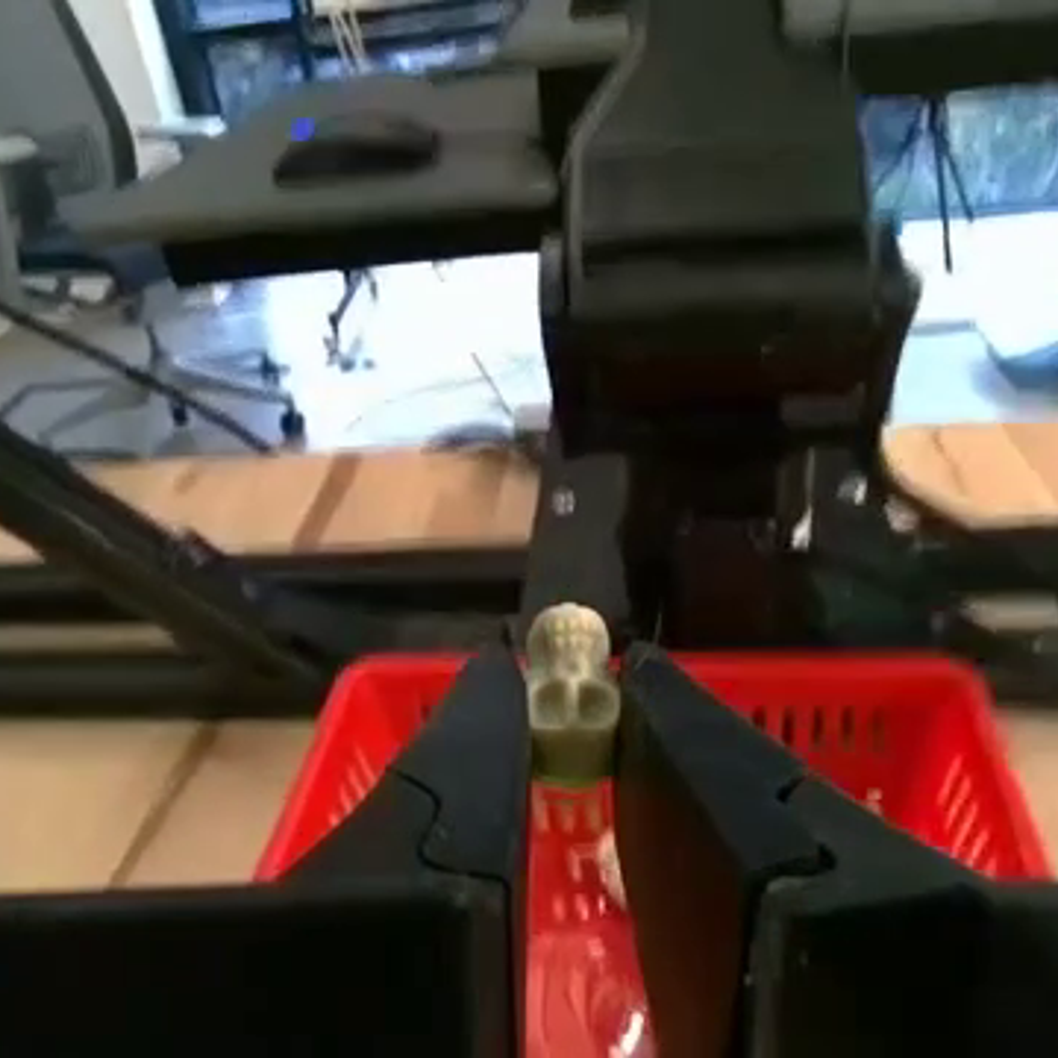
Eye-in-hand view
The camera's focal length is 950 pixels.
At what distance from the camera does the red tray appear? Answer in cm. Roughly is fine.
23 cm.
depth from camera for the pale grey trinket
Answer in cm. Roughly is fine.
10 cm.
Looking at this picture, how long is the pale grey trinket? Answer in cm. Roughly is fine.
2 cm.
